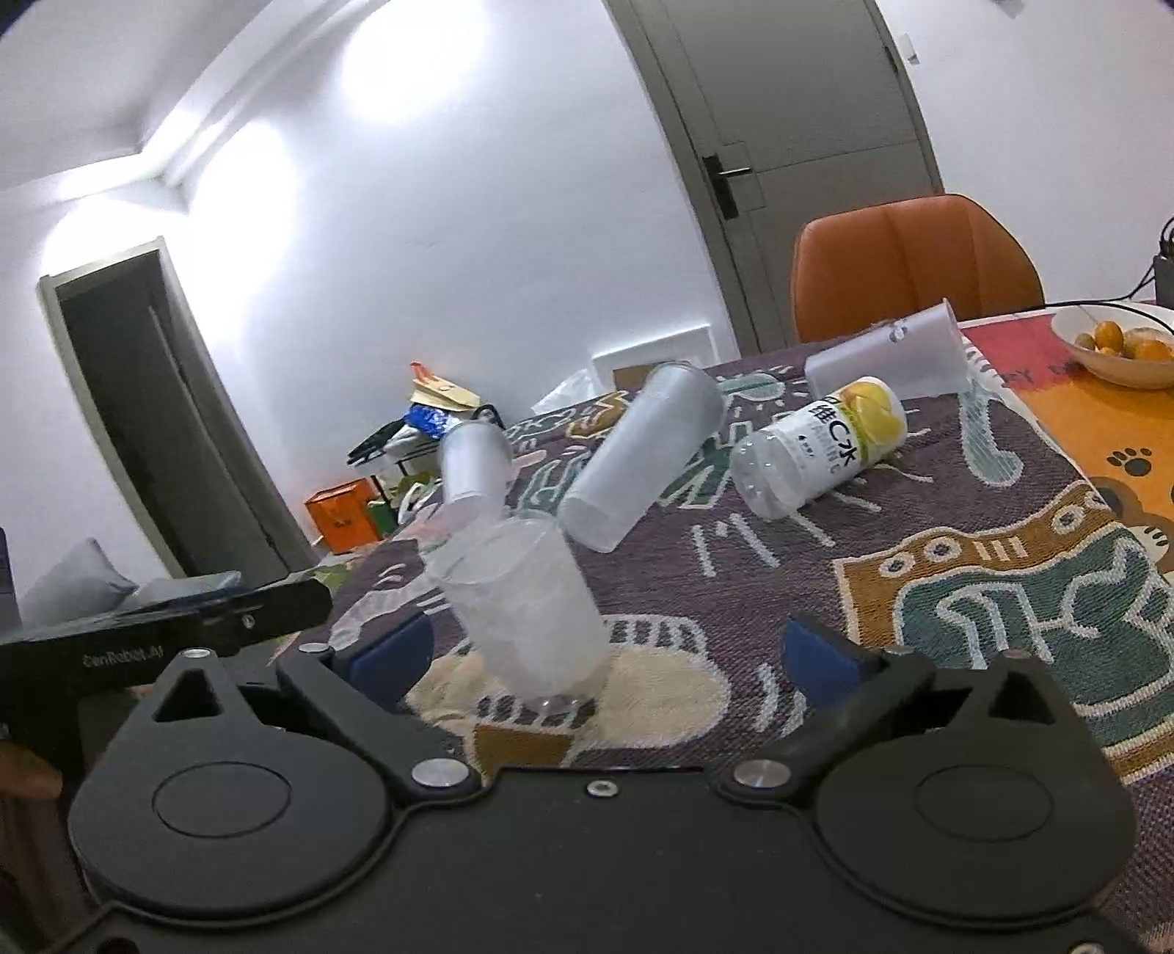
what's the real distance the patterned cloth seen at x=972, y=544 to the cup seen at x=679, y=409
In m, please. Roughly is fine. Roughly 0.27 m.
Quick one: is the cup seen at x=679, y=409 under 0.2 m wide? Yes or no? Yes.
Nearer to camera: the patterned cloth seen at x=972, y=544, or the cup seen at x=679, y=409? The patterned cloth.
